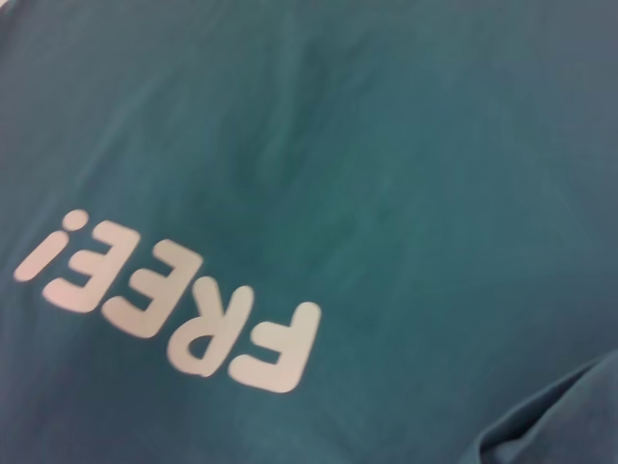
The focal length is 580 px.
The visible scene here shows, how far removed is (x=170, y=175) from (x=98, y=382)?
0.415 feet

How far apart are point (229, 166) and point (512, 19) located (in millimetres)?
203

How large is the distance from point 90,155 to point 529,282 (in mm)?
271

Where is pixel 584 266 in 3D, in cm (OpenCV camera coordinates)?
(12.9, 1.5, 28.1)

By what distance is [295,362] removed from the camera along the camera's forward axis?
279 mm

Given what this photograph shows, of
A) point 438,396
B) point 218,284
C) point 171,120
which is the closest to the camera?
point 438,396

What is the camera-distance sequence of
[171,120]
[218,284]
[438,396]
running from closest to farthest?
1. [438,396]
2. [218,284]
3. [171,120]

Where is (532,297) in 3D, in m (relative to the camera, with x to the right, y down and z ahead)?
(0.102, 0.030, 0.277)

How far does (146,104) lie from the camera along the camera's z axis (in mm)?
387

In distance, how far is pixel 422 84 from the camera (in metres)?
0.359

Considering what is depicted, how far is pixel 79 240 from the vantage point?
1.112 ft

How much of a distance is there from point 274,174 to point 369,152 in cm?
5.6

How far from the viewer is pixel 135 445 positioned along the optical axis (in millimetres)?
271

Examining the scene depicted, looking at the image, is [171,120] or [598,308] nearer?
[598,308]

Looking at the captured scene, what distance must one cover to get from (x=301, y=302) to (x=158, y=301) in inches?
3.03

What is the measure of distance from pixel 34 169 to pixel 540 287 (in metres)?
0.306

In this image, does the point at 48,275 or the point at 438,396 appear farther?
the point at 48,275

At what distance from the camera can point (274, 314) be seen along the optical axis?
29.4 centimetres

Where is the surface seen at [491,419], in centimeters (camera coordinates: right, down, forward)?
(7.6, 7.9, 25.1)

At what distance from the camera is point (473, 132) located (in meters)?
0.334

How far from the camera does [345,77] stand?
1.219 ft

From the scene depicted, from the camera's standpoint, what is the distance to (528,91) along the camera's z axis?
1.127ft
